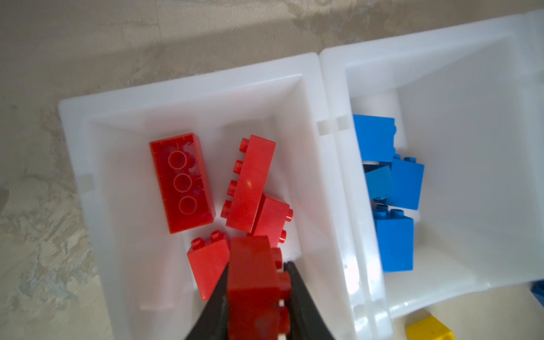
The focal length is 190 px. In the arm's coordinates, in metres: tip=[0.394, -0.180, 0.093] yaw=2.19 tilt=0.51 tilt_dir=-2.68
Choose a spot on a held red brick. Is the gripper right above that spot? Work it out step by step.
Held red brick: at (253, 294)
Spot straight below the gripper: (261, 275)
Error right in the image: about -0.006 m
Error up in the image: about 0.008 m, after correcting for the viewing angle (in raw pixels, the point is below the landing spot)
Image right, in the arm's axes = (cos(yaw), sin(yaw)) = (cos(2.19), sin(2.19)) = (-0.580, 0.814)
Image up, in the arm's axes = (-sin(yaw), cos(yaw)) = (-0.814, -0.580)
Move = error right * image right + error up * image up = -0.006 * (-0.580, 0.814) + 0.008 * (-0.814, -0.580) = (-0.003, -0.010) m
Target = tip + move = (0.394, -0.180) + (-0.003, -0.010) = (0.391, -0.190) m
Distance to move = sqrt((-0.003)^2 + (-0.010)^2) = 0.010 m
Lined up (within 0.02 m)? 0.010 < 0.02, so yes
